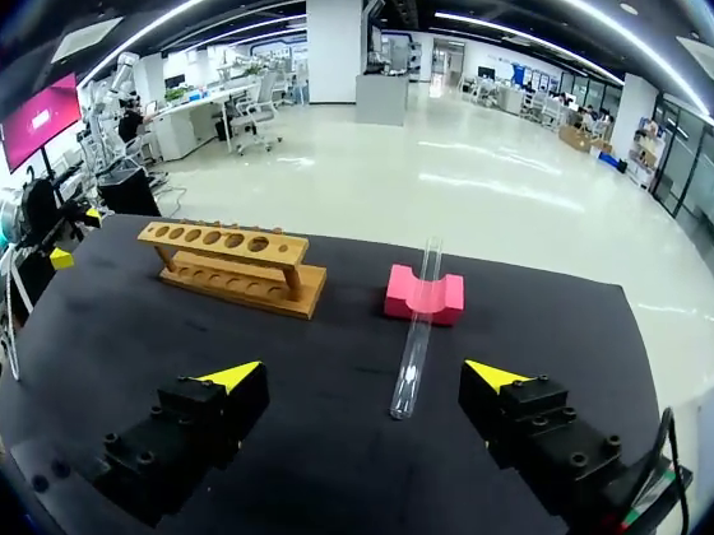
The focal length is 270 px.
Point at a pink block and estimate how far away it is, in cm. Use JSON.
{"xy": [443, 305], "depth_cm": 26.3}
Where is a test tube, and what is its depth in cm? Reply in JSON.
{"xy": [408, 381], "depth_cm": 23.6}
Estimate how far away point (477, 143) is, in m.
3.039
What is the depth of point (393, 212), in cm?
186.3
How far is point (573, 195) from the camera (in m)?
2.379
